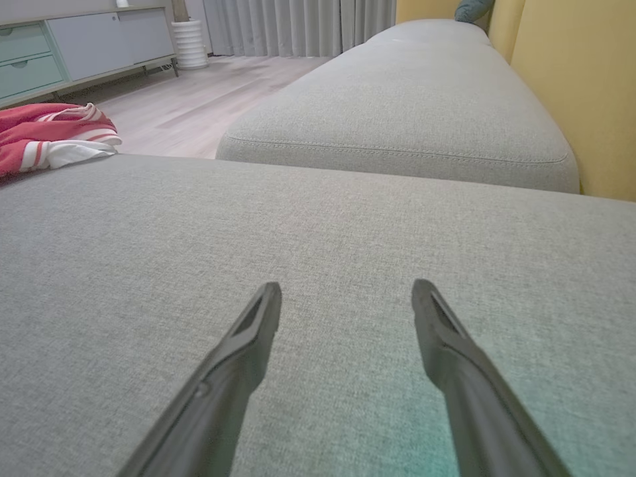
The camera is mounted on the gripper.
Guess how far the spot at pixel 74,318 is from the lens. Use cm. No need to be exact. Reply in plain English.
The spot at pixel 74,318 is at a depth of 16 cm.

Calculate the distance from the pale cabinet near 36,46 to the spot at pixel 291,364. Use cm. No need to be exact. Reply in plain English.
A straight line from the pale cabinet near 36,46 to the spot at pixel 291,364 would be 258 cm long.

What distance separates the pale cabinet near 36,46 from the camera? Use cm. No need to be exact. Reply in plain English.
The pale cabinet near 36,46 lies at roughly 189 cm from the camera.

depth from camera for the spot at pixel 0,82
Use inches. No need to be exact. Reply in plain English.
Along the camera's viewing axis, the spot at pixel 0,82 is 70 in out.

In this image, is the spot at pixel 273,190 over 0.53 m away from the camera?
No

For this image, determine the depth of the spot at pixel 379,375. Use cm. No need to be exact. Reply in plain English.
Seen from the camera, the spot at pixel 379,375 lies at a depth of 12 cm.

